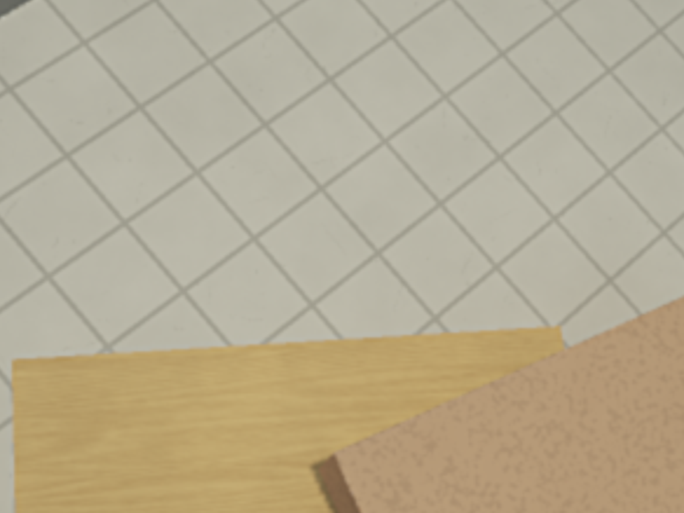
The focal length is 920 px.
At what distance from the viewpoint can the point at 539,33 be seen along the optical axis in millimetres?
611

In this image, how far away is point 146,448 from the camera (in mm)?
485

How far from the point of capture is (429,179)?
564 millimetres

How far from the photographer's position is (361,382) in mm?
513

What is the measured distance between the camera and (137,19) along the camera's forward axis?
22.60 inches

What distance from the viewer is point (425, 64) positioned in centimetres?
59.1
